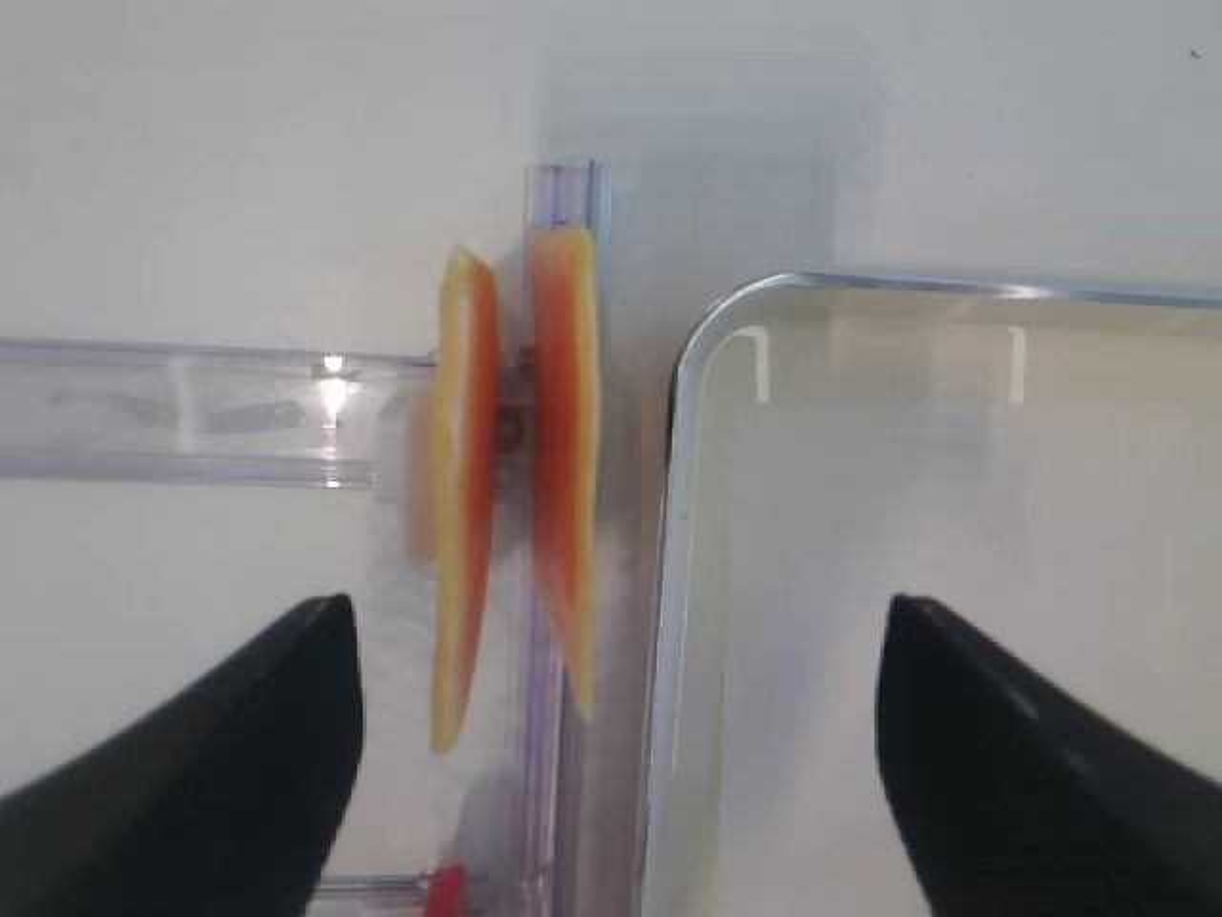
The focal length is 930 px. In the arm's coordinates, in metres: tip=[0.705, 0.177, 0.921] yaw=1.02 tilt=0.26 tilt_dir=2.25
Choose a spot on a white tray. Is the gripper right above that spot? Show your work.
White tray: at (688, 383)
Where the gripper would land: (595, 540)
Error right in the image ≈ 0.030 m
Error up in the image ≈ 0.020 m
Image right, in the arm's axes = (cos(yaw), sin(yaw)) = (cos(1.02), sin(1.02)) = (0.523, 0.852)
Image up, in the arm's axes = (-sin(yaw), cos(yaw)) = (-0.852, 0.523)
Move = error right × image right + error up × image up = 0.030 × (0.523, 0.852) + 0.020 × (-0.852, 0.523) = (-0.001, 0.036) m
Goal = tip + move = (0.705, 0.177) + (-0.001, 0.036) = (0.704, 0.213) m
Length of the move = √((-0.001)² + 0.036²) = 0.036 m
Lined up (within 0.02 m)? 0.036 ≥ 0.02, so no
